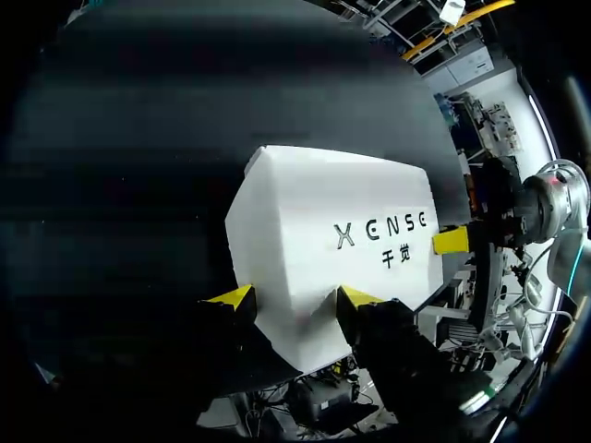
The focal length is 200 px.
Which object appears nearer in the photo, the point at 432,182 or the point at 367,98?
the point at 367,98

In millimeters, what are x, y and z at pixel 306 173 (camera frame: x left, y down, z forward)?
(-5, -25, 113)

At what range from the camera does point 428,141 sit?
31.4cm

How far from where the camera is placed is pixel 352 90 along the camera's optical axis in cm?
21.9

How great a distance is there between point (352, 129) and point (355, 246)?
145 mm

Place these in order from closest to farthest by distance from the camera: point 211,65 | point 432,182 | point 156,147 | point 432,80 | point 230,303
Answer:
point 230,303 → point 156,147 → point 211,65 → point 432,182 → point 432,80

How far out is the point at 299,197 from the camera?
0.109 metres

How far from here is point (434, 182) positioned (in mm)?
289

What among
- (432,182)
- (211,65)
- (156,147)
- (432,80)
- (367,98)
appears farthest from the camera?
(432,80)

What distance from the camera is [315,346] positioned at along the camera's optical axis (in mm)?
98

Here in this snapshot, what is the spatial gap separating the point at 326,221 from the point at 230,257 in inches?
2.66

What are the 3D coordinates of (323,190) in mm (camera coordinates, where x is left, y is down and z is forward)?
(-16, -16, 117)

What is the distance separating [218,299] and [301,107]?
17.9 centimetres

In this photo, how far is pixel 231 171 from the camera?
13.3cm

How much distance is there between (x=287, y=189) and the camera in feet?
0.349

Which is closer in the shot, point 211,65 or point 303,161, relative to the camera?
point 303,161

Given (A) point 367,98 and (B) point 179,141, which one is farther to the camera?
(A) point 367,98

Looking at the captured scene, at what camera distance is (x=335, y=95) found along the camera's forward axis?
200 mm

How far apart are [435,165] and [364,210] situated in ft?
0.998

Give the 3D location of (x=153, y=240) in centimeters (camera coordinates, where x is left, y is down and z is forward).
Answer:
(9.4, 1.5, 10.2)

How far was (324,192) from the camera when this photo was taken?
117mm

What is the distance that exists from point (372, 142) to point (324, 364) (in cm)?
23.1

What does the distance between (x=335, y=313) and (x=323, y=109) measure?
0.627ft
